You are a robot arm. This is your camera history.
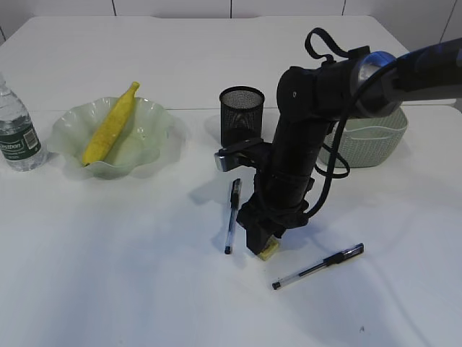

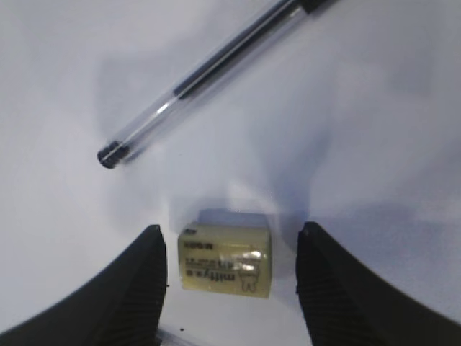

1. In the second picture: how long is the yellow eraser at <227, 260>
3.2 cm.
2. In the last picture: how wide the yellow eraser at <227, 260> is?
2.2 cm.
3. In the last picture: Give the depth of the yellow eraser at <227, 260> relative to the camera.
12.1 cm.
